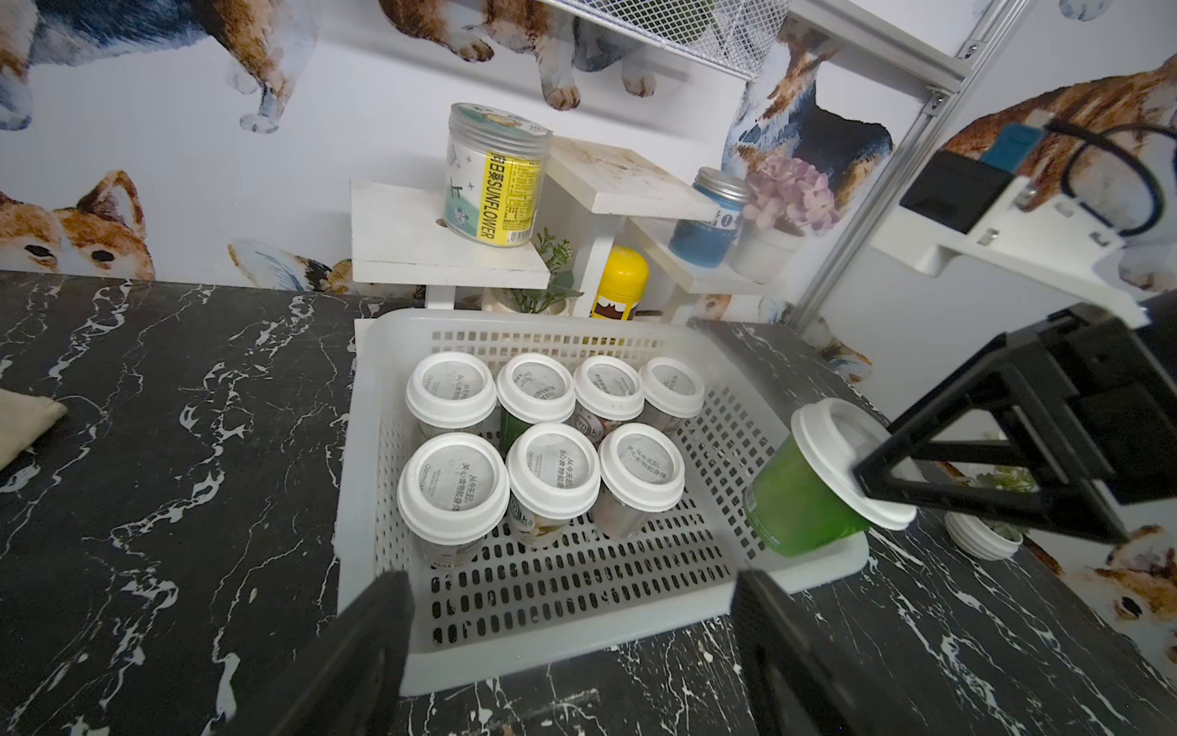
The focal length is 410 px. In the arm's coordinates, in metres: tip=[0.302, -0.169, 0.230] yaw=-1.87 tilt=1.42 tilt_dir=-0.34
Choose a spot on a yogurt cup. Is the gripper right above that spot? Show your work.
Yogurt cup: at (451, 489)
Spot straight below the gripper: below the image
Offset right in the image ~ -0.043 m
Offset up in the image ~ 0.121 m
Image right, in the arm's axes = (cos(yaw), sin(yaw)) = (cos(-1.87), sin(-1.87)) = (-0.295, -0.956)
Image up, in the arm's axes = (-sin(yaw), cos(yaw)) = (0.956, -0.295)
Move = offset right * image right + offset up * image up = -0.043 * (-0.295, -0.956) + 0.121 * (0.956, -0.295) = (0.128, 0.005) m
Target = tip + move = (0.302, -0.169) + (0.128, 0.005) = (0.430, -0.164) m
Distance to move = sqrt(0.128**2 + 0.005**2) = 0.128 m
Lined up (within 0.02 m)? 0.128 >= 0.02, so no
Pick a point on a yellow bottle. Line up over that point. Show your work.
Yellow bottle: at (627, 269)
Spot straight below the gripper: below the image
Offset right in the image ~ 0.087 m
Offset up in the image ~ 0.399 m
Image right, in the arm's axes = (cos(yaw), sin(yaw)) = (cos(-1.87), sin(-1.87)) = (-0.295, -0.956)
Image up, in the arm's axes = (-sin(yaw), cos(yaw)) = (0.956, -0.295)
Move = offset right * image right + offset up * image up = 0.087 * (-0.295, -0.956) + 0.399 * (0.956, -0.295) = (0.356, -0.201) m
Target = tip + move = (0.302, -0.169) + (0.356, -0.201) = (0.658, -0.370) m
Distance to move = sqrt(0.356**2 + (-0.201)**2) = 0.409 m
Lined up already (within 0.02 m)? 0.409 >= 0.02, so no
